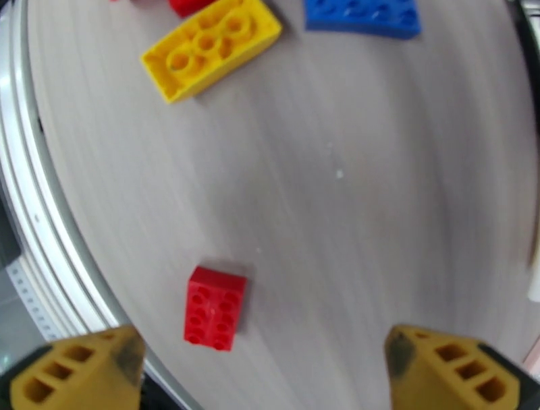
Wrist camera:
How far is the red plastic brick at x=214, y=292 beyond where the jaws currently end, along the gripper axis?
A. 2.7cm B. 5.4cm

B. 5.4cm

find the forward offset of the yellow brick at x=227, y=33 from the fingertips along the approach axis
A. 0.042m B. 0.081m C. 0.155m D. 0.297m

B. 0.081m

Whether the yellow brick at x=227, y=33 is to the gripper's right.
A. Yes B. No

B. No

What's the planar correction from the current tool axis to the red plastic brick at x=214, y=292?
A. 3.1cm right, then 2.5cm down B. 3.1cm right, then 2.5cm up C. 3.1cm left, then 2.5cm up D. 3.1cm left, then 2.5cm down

D. 3.1cm left, then 2.5cm down

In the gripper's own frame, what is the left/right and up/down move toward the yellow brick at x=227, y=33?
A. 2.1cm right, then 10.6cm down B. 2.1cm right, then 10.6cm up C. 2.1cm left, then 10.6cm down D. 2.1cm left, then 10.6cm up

D. 2.1cm left, then 10.6cm up

